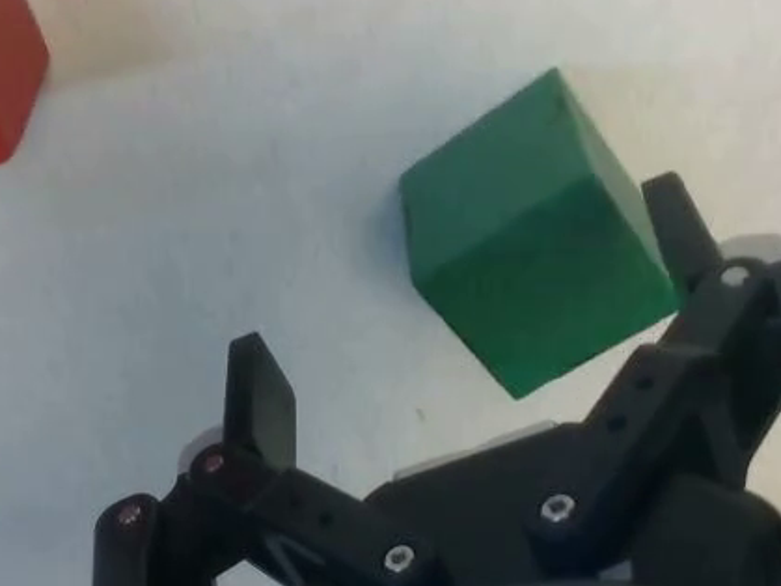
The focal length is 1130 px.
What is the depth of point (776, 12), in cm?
27.7
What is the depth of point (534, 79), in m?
0.288
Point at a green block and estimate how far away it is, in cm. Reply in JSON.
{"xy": [539, 232], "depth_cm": 25.7}
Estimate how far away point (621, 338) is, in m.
0.276
